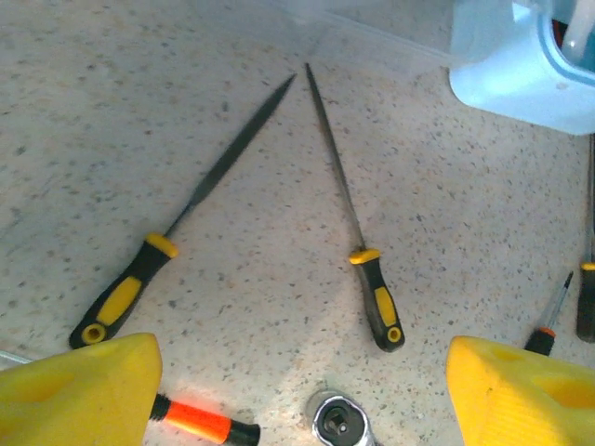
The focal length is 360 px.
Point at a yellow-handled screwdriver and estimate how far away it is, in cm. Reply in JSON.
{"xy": [378, 302], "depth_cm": 20.4}
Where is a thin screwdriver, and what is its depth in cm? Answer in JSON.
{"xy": [540, 343], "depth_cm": 25.6}
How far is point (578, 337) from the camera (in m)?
0.282
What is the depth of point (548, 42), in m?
0.170
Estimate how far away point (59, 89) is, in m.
0.164
